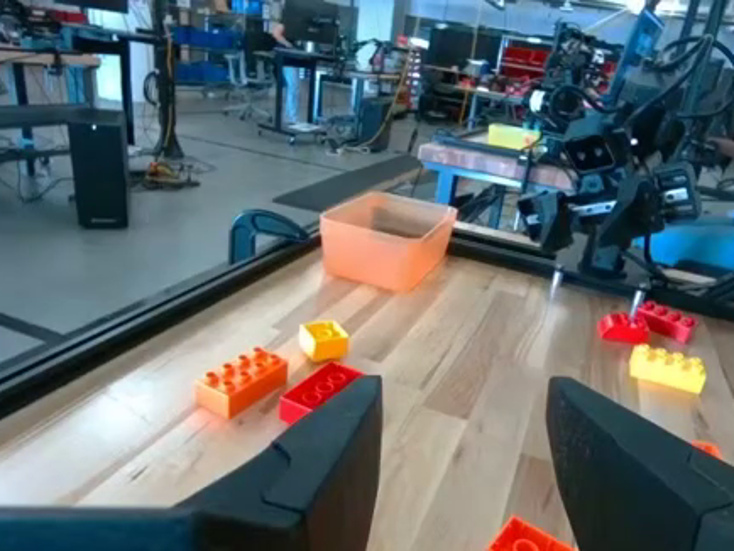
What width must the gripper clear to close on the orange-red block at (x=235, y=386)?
3.5 centimetres
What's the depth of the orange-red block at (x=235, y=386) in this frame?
38.3 centimetres
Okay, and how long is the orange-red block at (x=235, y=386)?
6.4 centimetres
